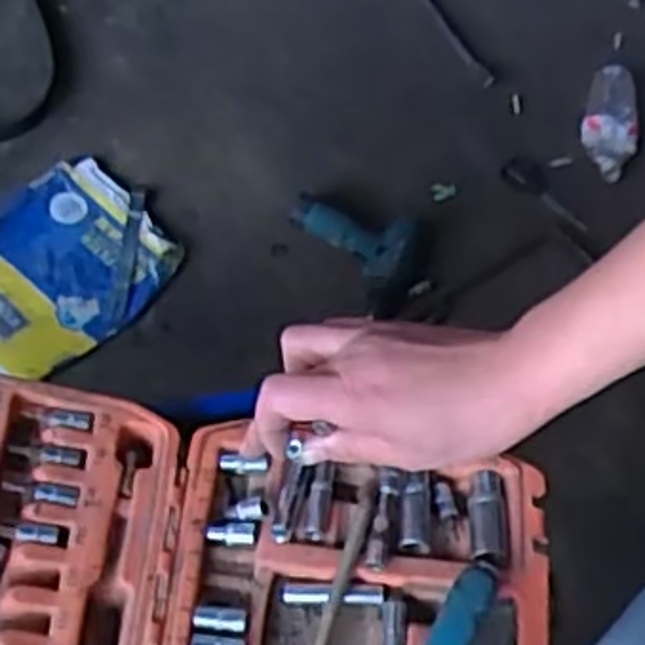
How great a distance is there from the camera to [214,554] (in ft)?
1.735

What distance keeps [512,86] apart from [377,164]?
11.61 inches

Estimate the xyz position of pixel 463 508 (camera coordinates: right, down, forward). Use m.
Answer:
(0.075, 0.099, 0.559)

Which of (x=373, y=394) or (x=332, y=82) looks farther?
(x=332, y=82)

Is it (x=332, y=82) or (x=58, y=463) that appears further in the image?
(x=332, y=82)

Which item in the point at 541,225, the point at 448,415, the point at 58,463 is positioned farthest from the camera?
the point at 541,225

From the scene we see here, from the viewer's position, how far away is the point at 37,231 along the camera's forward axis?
1.356 m

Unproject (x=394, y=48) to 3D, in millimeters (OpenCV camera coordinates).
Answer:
(111, -418, 1658)

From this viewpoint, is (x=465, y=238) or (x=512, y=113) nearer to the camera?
(x=465, y=238)

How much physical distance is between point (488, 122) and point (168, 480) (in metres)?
1.208

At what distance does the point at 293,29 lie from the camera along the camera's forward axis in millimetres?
1623

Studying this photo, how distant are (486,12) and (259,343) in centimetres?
71.0

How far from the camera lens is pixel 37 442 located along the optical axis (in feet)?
1.765

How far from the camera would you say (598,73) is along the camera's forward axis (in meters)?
1.689

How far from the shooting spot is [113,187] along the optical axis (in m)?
1.400

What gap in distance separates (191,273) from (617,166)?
26.88 inches

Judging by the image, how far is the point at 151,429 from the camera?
1.816 feet

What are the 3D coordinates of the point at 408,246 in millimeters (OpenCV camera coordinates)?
(116, -102, 1448)

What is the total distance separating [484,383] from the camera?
0.479m

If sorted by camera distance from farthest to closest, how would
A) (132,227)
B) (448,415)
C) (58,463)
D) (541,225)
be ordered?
(541,225) → (132,227) → (58,463) → (448,415)

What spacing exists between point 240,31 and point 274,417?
119.4cm

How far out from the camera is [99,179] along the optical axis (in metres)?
1.393

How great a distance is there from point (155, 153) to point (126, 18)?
21.2cm
